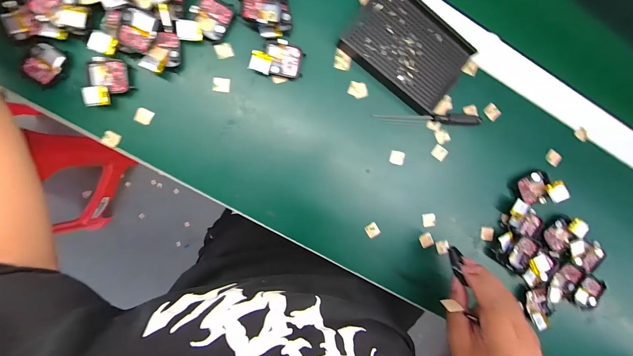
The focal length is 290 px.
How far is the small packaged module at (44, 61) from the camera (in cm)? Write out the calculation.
Opposite edges: (28, 52), (62, 73)
Real span ≈ 4.2 cm
Apparent span = √((62 - 28)² + (73 - 52)²) = 40 px
Depth = focal length · real span / apparent span = 290 · 4.2 / 40 = 30.4 cm
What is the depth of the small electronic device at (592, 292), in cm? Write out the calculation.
Opposite edges: (597, 278), (581, 308)
Real span ≈ 4.5 cm
Apparent span = √((597 - 581)² + (308 - 278)²) = 34 px
Depth = focal length · real span / apparent span = 290 · 4.5 / 34 = 38.4 cm
